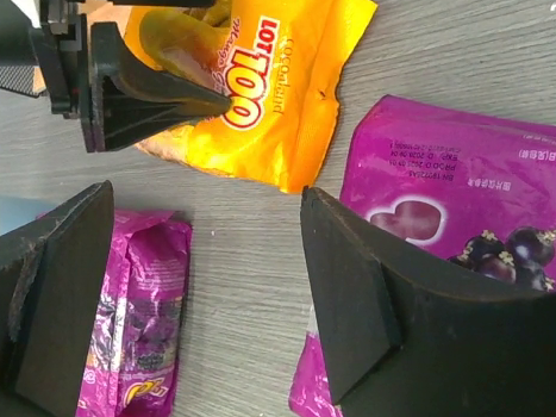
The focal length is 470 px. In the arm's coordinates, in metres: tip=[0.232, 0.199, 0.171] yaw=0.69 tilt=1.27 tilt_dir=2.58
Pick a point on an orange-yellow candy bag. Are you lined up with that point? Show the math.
Orange-yellow candy bag: at (278, 55)
Where the gripper would land if it went straight down: (406, 229)
Error right in the picture ≈ -0.039 m
Error up in the picture ≈ 0.096 m
Picture right, in the arm's axes = (cos(yaw), sin(yaw)) = (cos(0.69), sin(0.69)) = (0.771, 0.637)
Picture up, in the arm's axes = (-sin(yaw), cos(yaw)) = (-0.637, 0.771)
Move = error right × picture right + error up × picture up = -0.039 × (0.771, 0.637) + 0.096 × (-0.637, 0.771) = (-0.091, 0.049) m
New position = tip + move = (0.232, 0.199) + (-0.091, 0.049) = (0.141, 0.248) m
Distance to move = √((-0.091)² + 0.049²) = 0.103 m
Lined up (within 0.02 m)? 0.103 ≥ 0.02, so no
